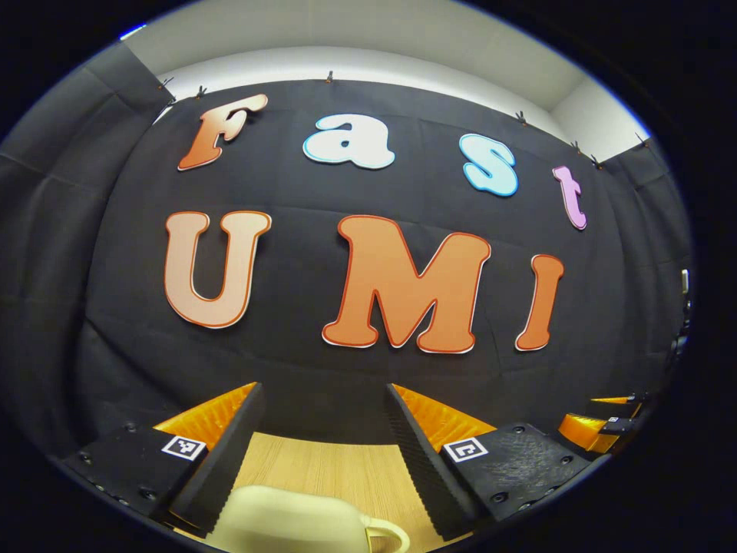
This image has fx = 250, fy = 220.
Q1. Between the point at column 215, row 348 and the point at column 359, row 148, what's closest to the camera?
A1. point at column 215, row 348

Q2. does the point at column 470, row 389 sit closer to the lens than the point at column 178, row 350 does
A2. No

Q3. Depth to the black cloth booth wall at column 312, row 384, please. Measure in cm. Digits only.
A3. 41.8

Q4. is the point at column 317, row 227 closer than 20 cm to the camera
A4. No

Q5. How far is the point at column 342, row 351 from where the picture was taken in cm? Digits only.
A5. 42.8

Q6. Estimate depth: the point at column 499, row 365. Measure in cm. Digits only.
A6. 46.7

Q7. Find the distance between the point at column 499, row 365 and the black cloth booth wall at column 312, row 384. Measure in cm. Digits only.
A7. 40.9

